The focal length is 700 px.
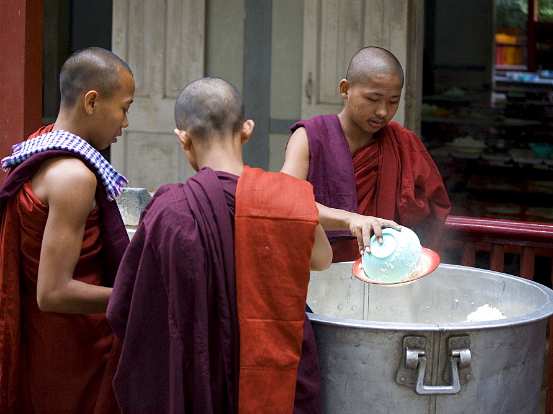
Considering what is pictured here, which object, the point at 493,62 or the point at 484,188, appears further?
the point at 493,62

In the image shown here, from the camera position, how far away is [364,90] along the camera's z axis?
2.19 metres

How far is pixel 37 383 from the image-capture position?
1.76 m

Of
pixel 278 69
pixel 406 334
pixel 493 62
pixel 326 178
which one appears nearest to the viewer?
pixel 406 334

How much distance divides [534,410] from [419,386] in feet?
1.32

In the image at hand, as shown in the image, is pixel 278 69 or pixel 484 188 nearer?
pixel 278 69

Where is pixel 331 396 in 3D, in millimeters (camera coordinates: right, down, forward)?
(130, 447, 1653)

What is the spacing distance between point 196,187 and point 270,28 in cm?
369

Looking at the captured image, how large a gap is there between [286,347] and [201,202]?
1.17 feet

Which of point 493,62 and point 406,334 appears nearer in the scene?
point 406,334

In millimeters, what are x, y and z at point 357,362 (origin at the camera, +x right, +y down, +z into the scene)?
(183, 354, 1598)

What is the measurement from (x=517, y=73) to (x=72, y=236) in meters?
14.0

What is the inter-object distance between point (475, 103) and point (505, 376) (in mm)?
8578

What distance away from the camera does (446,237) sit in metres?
2.58

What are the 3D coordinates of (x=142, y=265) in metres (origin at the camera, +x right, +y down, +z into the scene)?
(-0.28, 0.12, 1.44)

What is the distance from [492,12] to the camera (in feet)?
37.7

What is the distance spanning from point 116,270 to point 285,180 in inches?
21.0

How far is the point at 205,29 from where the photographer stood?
5.00 meters

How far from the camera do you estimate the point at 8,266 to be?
1.70 m

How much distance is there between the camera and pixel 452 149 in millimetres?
6530

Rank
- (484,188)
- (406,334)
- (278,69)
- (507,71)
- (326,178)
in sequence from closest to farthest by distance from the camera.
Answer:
(406,334)
(326,178)
(278,69)
(484,188)
(507,71)

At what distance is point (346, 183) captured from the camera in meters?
2.24

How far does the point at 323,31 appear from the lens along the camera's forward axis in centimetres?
472
